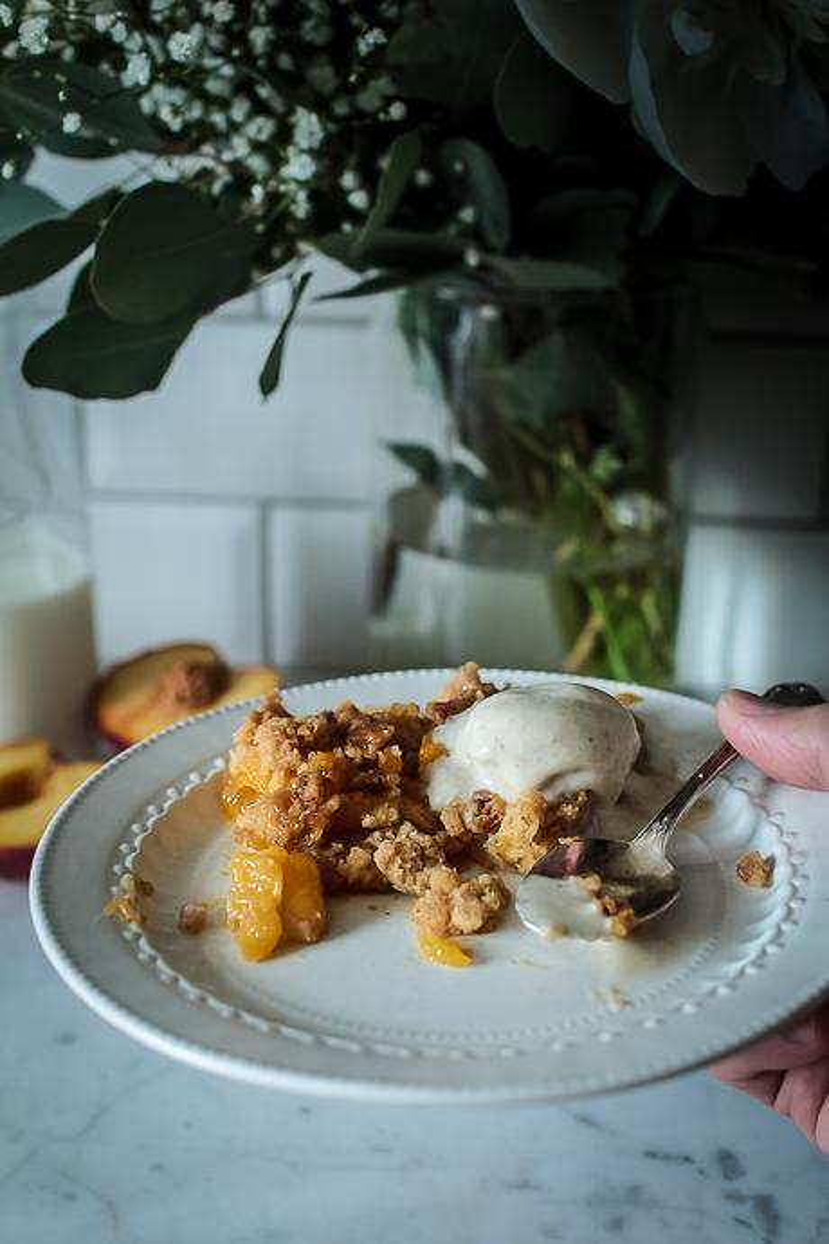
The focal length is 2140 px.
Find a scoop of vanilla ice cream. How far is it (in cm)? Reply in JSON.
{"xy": [536, 745], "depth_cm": 61.0}
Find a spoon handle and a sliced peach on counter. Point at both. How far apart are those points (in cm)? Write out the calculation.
Spoon handle: at (718, 767), depth ~ 62.8 cm
Sliced peach on counter: at (172, 689), depth ~ 79.8 cm
Offset in the image plane ~ 18.1 cm
Depth offset = 79.8 - 62.8 = 17.0 cm
Straight-line distance = sqrt(offset in the image plane**2 + depth offset**2) = sqrt(18.1**2 + 17.0**2) = 24.8 cm
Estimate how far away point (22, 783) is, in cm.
74.2
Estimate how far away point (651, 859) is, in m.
0.600
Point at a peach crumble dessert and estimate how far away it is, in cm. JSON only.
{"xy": [413, 804], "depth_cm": 62.3}
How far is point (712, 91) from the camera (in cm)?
64.3
